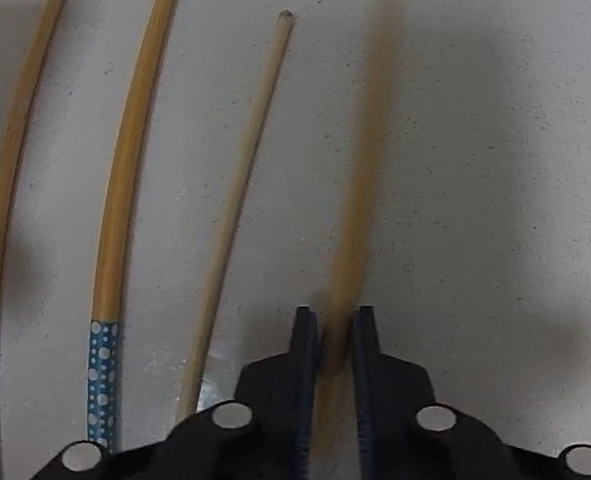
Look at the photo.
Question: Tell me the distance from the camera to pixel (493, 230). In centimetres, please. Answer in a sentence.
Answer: Pixel (493, 230) is at a depth of 12.5 centimetres.

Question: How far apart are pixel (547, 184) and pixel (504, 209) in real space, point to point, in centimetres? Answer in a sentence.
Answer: Taking depth into account, pixel (547, 184) and pixel (504, 209) are 1.6 centimetres apart.

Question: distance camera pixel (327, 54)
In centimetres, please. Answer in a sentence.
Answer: The estimated depth of pixel (327, 54) from the camera is 13.5 centimetres.

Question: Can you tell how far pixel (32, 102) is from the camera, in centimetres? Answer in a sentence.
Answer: Looking through the camera, pixel (32, 102) is about 14.2 centimetres away.

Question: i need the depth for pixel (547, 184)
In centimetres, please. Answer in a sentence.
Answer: In camera coordinates, pixel (547, 184) has a depth of 12.5 centimetres.

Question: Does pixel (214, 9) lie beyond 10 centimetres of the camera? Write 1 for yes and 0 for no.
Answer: 1

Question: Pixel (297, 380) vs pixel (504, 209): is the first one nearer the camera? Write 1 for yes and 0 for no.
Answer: 1

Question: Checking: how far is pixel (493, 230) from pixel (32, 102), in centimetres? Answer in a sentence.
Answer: The Euclidean distance from pixel (493, 230) to pixel (32, 102) measures 15.2 centimetres.

